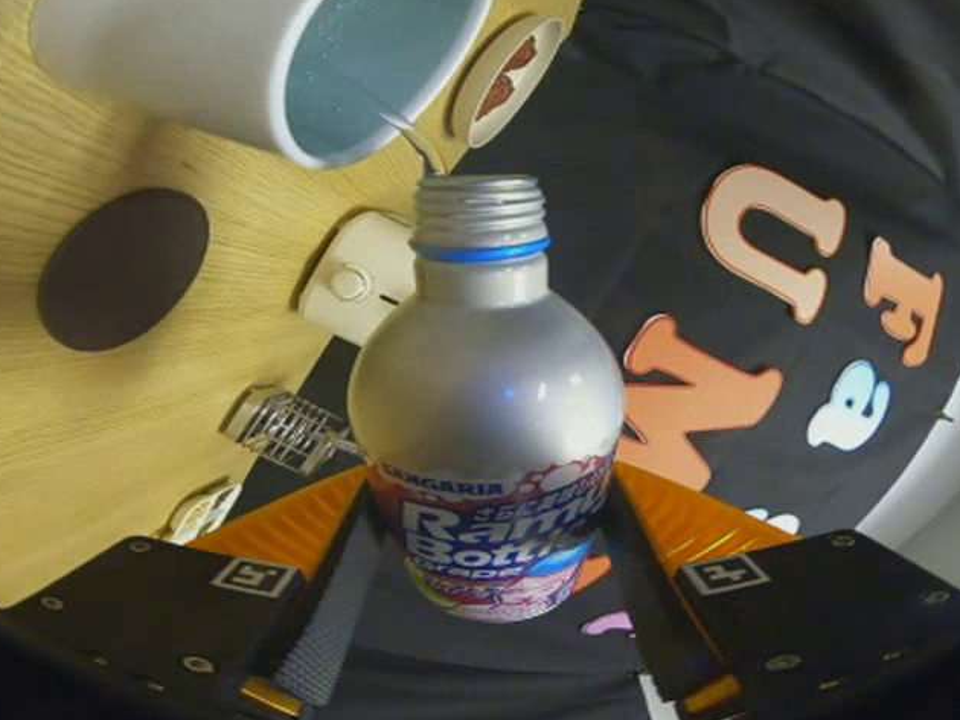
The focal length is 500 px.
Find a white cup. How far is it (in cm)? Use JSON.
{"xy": [278, 25], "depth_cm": 6.7}
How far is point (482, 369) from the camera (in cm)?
9.7
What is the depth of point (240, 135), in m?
0.087
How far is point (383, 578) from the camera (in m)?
0.728
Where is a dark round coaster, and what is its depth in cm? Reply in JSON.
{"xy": [122, 266], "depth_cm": 18.3}
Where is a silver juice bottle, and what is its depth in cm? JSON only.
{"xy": [488, 395], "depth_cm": 9.6}
